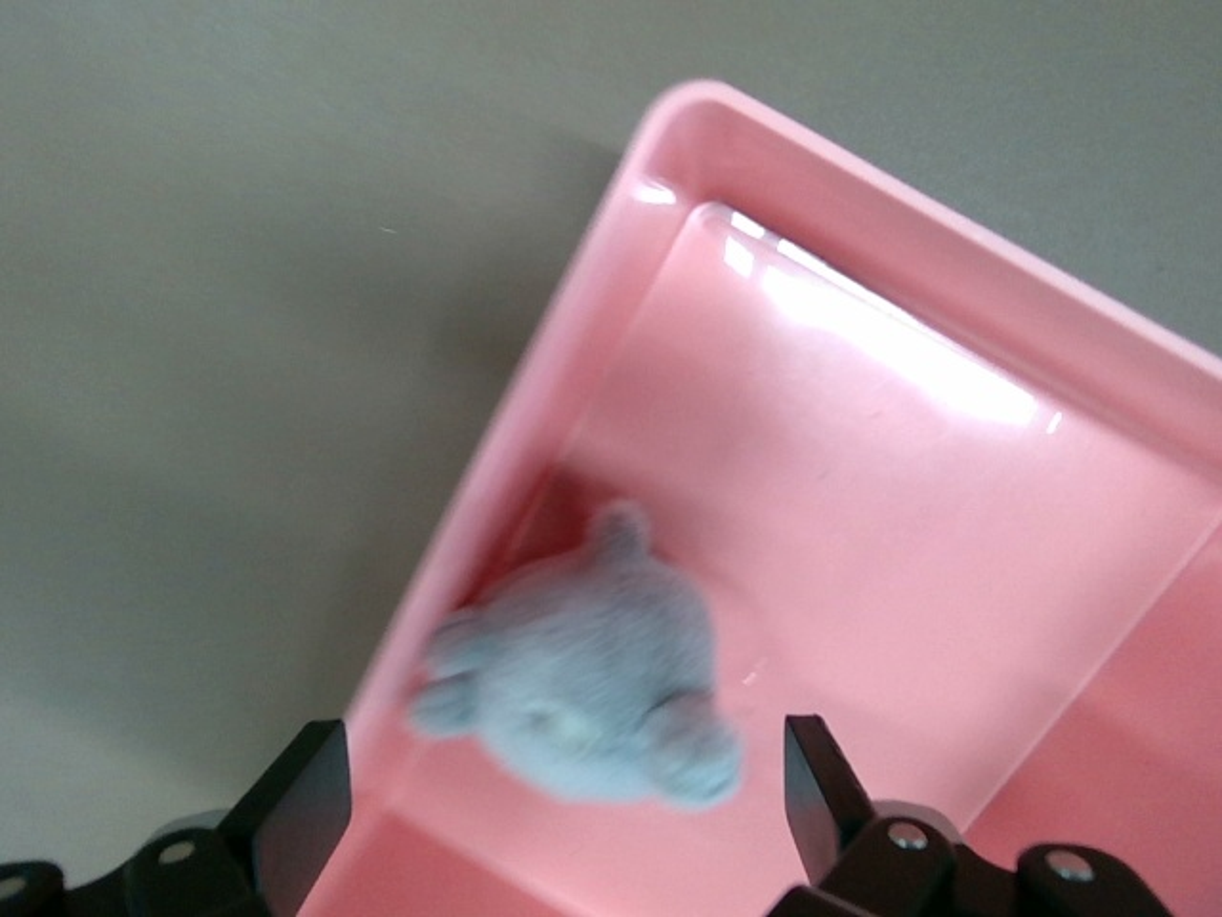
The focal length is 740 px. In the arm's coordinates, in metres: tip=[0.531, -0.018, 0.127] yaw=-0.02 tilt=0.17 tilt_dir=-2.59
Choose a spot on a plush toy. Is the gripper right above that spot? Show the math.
Plush toy: at (579, 677)
Going straight down, the gripper lands at: (614, 595)
Error right in the picture ≈ -0.010 m
Error up in the picture ≈ -0.021 m
Picture right, in the arm's axes = (cos(yaw), sin(yaw)) = (cos(-0.02), sin(-0.02)) = (1.000, -0.020)
Picture up, in the arm's axes = (-sin(yaw), cos(yaw)) = (0.020, 1.000)
Move = error right × picture right + error up × picture up = -0.010 × (1.000, -0.020) + (-0.021) × (0.020, 1.000) = (-0.010, -0.021) m
Goal = tip + move = (0.531, -0.018) + (-0.010, -0.021) = (0.521, -0.039) m
Distance to move = √((-0.010)² + (-0.021)²) = 0.023 m
Lined up (within 0.02 m)? 0.023 ≥ 0.02, so no
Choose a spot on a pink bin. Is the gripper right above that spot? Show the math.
Pink bin: at (927, 467)
Going straight down, the gripper lands at: (614, 595)
Error right in the picture ≈ 0.107 m
Error up in the picture ≈ 0.034 m
Picture right, in the arm's axes = (cos(yaw), sin(yaw)) = (cos(-0.02), sin(-0.02)) = (1.000, -0.020)
Picture up, in the arm's axes = (-sin(yaw), cos(yaw)) = (0.020, 1.000)
Move = error right × picture right + error up × picture up = 0.107 × (1.000, -0.020) + 0.034 × (0.020, 1.000) = (0.108, 0.032) m
Goal = tip + move = (0.531, -0.018) + (0.108, 0.032) = (0.639, 0.014) m
Distance to move = √(0.108² + 0.032²) = 0.113 m
Lined up (within 0.02 m)? 0.113 ≥ 0.02, so no
